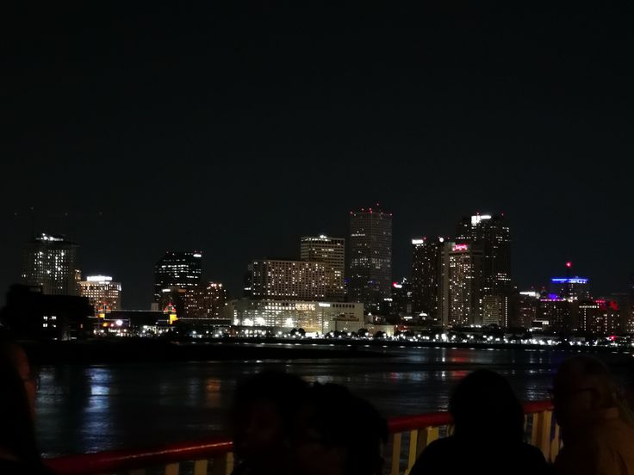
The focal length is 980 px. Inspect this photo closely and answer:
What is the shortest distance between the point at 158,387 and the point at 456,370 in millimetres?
33418

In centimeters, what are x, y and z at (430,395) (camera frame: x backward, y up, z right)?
(-4338, -702, 503)

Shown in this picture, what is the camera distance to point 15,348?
9.48 ft

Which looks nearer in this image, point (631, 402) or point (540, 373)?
point (631, 402)

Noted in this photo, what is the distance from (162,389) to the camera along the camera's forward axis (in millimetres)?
48688

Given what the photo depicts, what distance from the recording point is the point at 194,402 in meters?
38.7

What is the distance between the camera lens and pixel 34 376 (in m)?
3.60

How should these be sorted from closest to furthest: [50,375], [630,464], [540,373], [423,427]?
[630,464]
[423,427]
[50,375]
[540,373]

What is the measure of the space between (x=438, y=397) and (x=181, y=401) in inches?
426

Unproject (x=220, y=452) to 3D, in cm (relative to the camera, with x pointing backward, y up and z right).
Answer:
(-474, -104, -47)

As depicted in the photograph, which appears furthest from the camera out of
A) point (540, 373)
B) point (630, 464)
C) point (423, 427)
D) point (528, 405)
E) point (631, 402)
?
point (540, 373)

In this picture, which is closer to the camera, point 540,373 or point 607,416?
point 607,416

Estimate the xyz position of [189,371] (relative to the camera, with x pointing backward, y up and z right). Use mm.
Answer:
(-73562, -10089, -9635)

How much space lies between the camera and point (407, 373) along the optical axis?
7150cm

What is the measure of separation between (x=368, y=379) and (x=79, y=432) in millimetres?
35379

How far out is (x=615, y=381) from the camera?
4.24m

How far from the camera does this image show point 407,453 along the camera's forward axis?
66.1ft

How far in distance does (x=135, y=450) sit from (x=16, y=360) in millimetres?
1523

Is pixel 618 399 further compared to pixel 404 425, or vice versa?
pixel 404 425

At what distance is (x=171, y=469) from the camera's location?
4641 millimetres

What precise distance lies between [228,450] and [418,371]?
71084mm

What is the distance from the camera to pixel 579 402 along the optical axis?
412 cm

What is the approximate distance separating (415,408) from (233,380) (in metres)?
24.1
